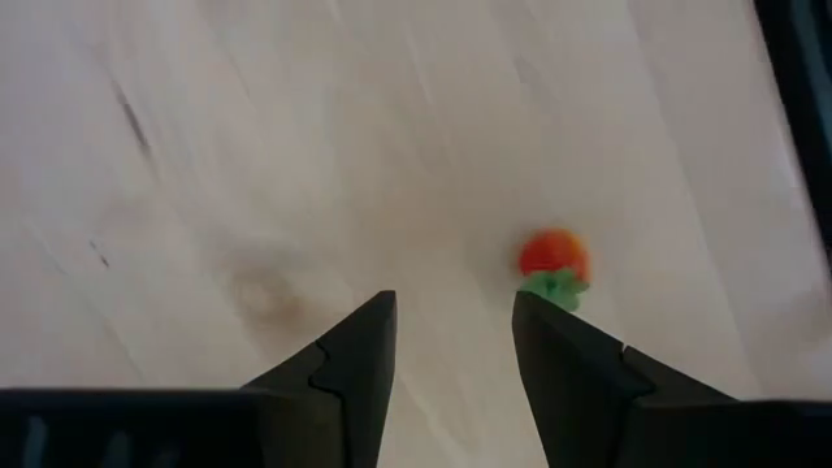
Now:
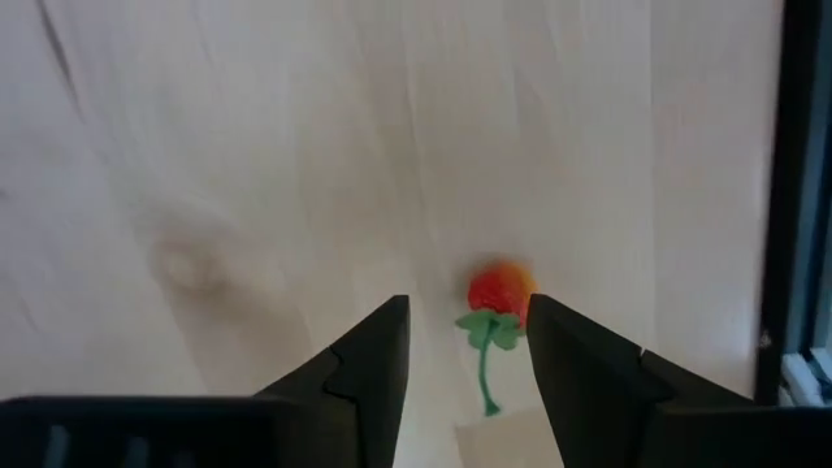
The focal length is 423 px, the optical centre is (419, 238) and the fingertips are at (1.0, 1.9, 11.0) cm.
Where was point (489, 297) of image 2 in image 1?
[542, 259]
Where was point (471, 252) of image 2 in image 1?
[514, 230]
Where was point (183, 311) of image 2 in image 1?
[262, 334]
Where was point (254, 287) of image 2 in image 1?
[321, 300]
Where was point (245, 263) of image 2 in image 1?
[308, 279]
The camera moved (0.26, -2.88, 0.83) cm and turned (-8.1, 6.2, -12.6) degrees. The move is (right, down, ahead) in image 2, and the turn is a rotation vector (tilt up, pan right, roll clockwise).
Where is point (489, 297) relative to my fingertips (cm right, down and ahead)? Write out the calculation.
Same point in image 1: (542, 259)
Lens distortion: small
Without the rotation = (542, 259) rotated by (8.1, -6.2, 12.6) degrees = (493, 220)
Parallax in y = 220 − 297 = -77 px
Pixels from centre = 220 − 238 = -18 px
Depth = (focal length × move down − pixels from centre × move ahead) ÷ parallax = (423 × (-2.88) − (-18) × 0.83) ÷ (-77) = (-1218.24 − (-14.94)) ÷ (-77) = -1203.3 ÷ (-77) = 15.6 cm
Right of the camera = (x − centre x) × depth ÷ focal length = (489 − 419) × 15.6 ÷ 423 = 2.6 cm
Down from the camera = (y − centre y) × depth ÷ focal length = (297 − 238) × 15.6 ÷ 423 = 2.2 cm
From the fingertips = (right, down, depth) − fingertips = (2.6, 2.2, 15.6) − (1.0, 1.9, 11.0) = (1.6, 0.3, 4.6) cm
Between the fingers? no
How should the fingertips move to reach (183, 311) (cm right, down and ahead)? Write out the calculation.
Same point in image 1: (262, 334)
Lens distortion: small
Without the rotation = (262, 334) rotated by (8.1, -6.2, 12.6) degrees = (199, 234)
Parallax in y = 234 − 311 = -77 px
Pixels from centre = 234 − 238 = -4 px
Depth = (focal length × move down − pixels from centre × move ahead) ÷ parallax = (423 × (-2.88) − (-4) × 0.83) ÷ (-77) = (-1218.24 − (-3.32)) ÷ (-77) = -1214.92 ÷ (-77) = 15.8 cm
Right of the camera = (x − centre x) × depth ÷ focal length = (183 − 419) × 15.8 ÷ 423 = -8.8 cm
Down from the camera = (y − centre y) × depth ÷ focal length = (311 − 238) × 15.8 ÷ 423 = 2.7 cm
From the fingertips = (right, down, depth) − fingertips = (-8.8, 2.7, 15.8) − (1.0, 1.9, 11.0) = (-9.8, 0.8, 4.8) cm
Between the fingers? no
